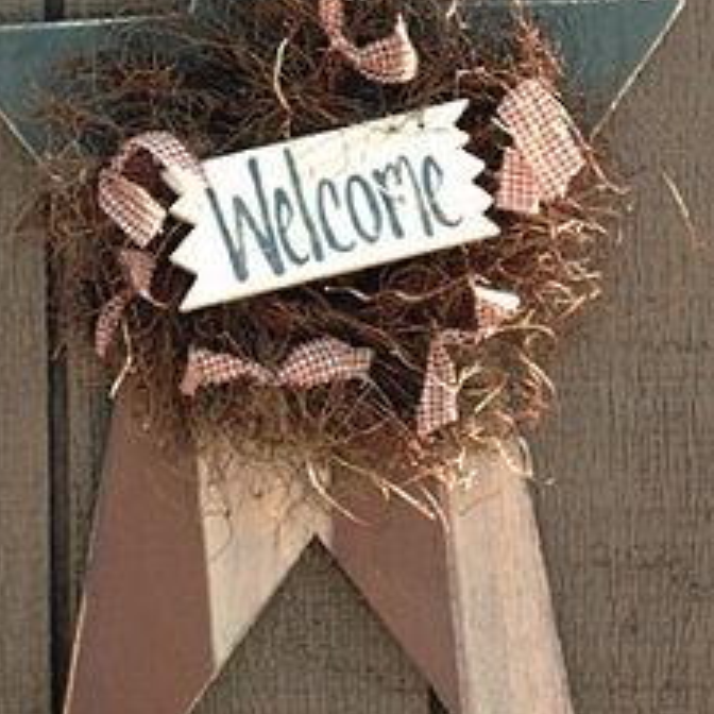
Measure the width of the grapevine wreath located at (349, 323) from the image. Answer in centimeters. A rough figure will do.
Roughly 26 cm.

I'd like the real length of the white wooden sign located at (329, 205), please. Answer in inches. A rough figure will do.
About 6 in, I think.

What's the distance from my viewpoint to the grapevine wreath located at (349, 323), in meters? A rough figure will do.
1.57 m from the camera.

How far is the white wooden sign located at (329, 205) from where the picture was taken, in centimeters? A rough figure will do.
156 cm or so.

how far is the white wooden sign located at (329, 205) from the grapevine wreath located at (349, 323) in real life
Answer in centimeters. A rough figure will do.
That's roughly 6 cm.

